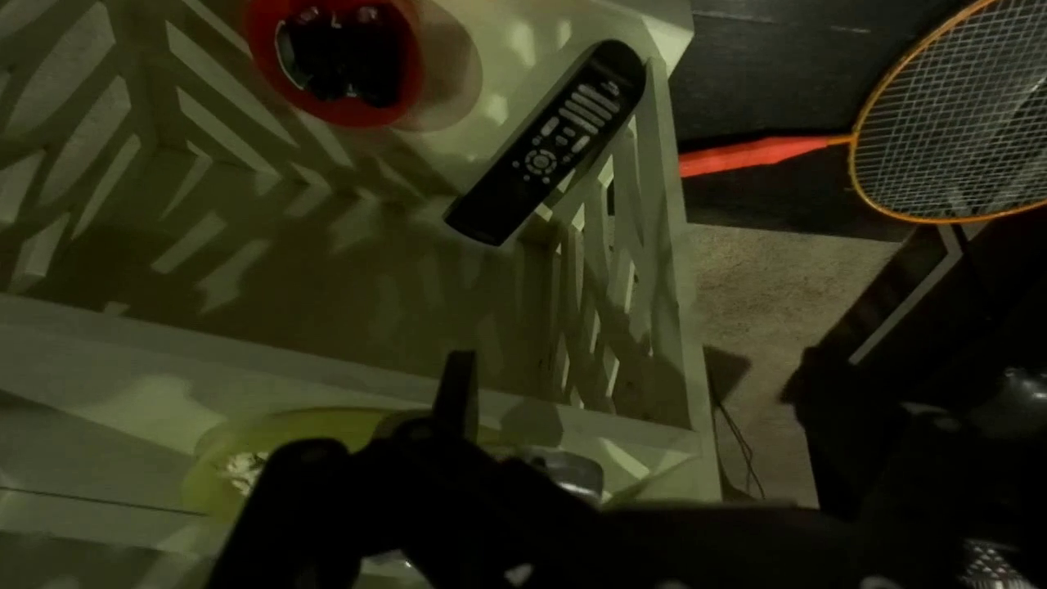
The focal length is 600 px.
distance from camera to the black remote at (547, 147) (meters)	0.49
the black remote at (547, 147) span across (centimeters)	5
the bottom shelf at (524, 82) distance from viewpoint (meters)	0.47
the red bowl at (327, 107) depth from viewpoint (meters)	0.44
